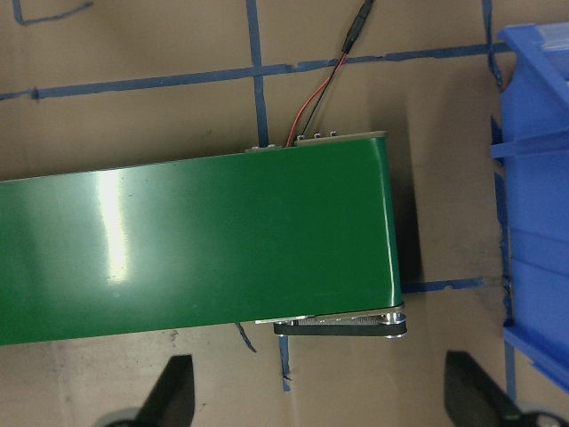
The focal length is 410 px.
Can you tell me whether point <283, 28> or point <149, 173> is closer to the camera?
=> point <149, 173>
Estimate the distance from the camera to point <99, 349>. Report lengths in mm. A rough figure will do. Leave out the unit.
=> 451
What's the depth of point <290, 149> in this frame? Report lengths in mm. A rough figure will do. Leave out the unit.
=> 357
Is point <327, 258> further away from the camera than point <88, 377>? Yes or no?
=> no
Measure the straight-line distance from point <283, 28> to point <99, 349>. Report lengths in mm. A rough figure will do. Leave out the unit.
=> 393
Point <484, 342>: more than 300 mm from the lens or not? Yes or no?
=> yes
